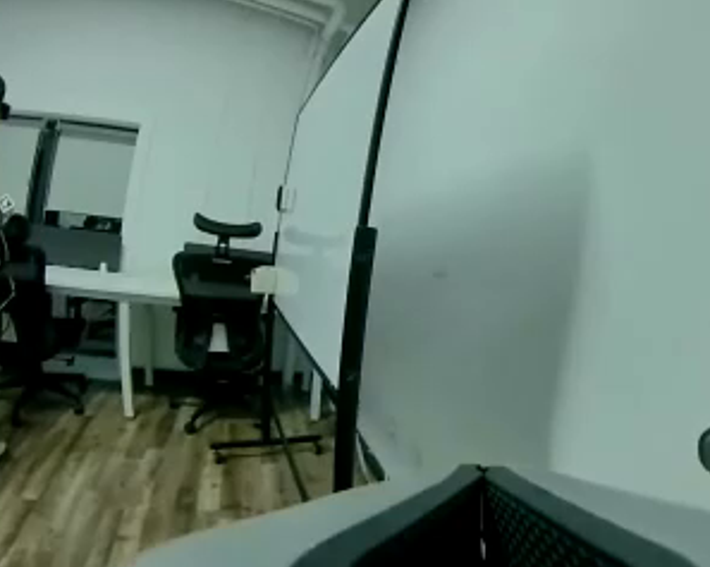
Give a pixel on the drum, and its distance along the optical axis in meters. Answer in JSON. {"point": null, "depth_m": null}
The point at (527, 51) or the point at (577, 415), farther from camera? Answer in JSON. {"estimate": "point at (527, 51)"}
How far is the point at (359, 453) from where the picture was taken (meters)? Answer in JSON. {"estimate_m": 1.91}
